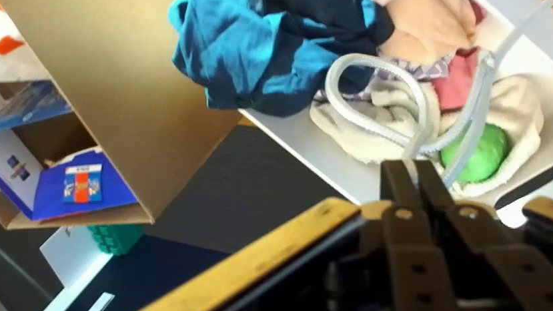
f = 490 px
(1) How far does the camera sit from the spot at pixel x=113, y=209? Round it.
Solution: 29 inches
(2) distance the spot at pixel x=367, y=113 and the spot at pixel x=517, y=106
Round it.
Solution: 7 inches
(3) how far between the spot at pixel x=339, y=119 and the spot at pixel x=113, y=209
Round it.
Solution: 14 inches
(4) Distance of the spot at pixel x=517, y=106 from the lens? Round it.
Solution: 22 inches
